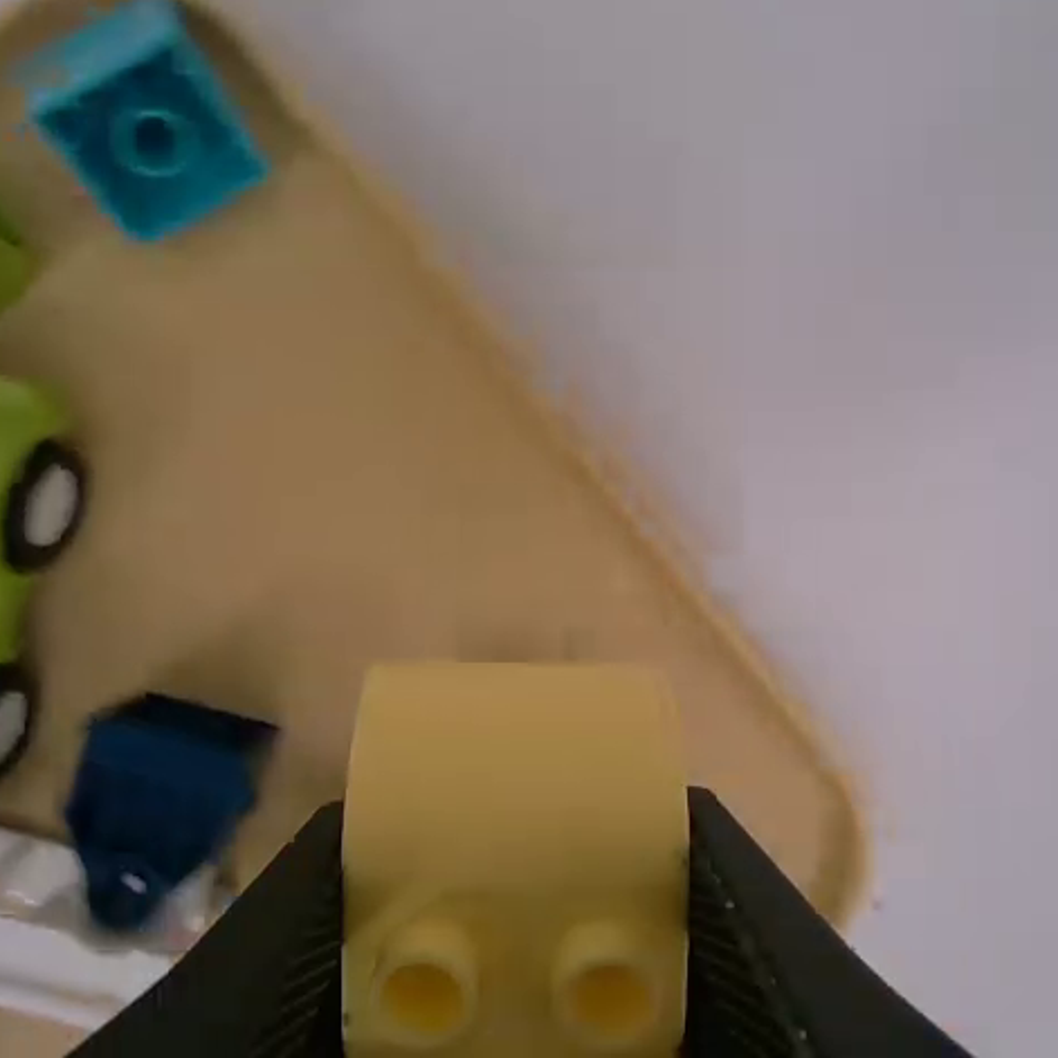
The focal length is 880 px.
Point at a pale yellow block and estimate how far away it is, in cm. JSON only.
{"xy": [515, 834], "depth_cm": 8.4}
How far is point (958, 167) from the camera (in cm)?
19.9
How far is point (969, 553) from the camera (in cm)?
20.5
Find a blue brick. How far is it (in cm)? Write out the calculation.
Position in the image: (129, 102)
Opposite edges: (71, 163), (217, 79)
Size in the image = √((217 − 71)² + (163 − 79)²) = 168 px
Real size ≈ 3.3 cm
Depth = focal length × real size / size in the image = 880 × 3.3 / 168 = 17.3 cm
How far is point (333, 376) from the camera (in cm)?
19.5
